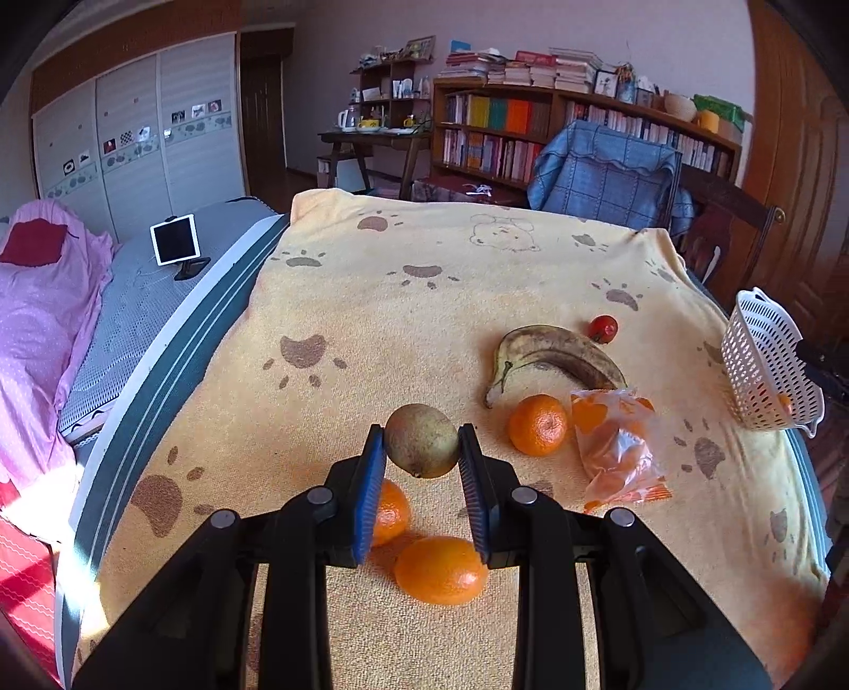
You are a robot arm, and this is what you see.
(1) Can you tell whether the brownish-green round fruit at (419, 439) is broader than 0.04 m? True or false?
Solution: false
